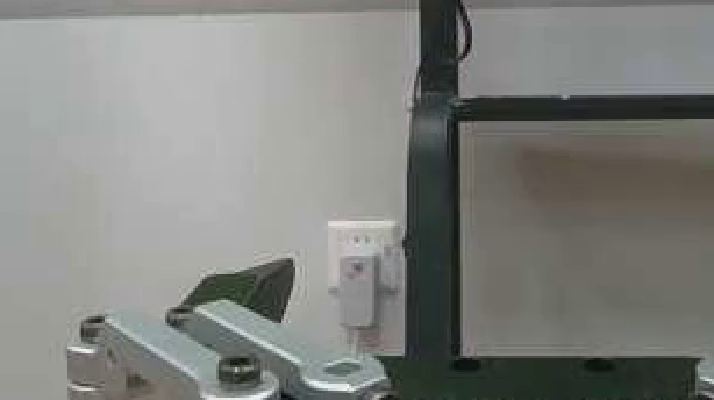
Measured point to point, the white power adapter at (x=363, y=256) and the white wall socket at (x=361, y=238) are 0.9 in apart.
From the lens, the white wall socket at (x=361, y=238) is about 42.9 in away.
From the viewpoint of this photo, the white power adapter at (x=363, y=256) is 42.6 in away.
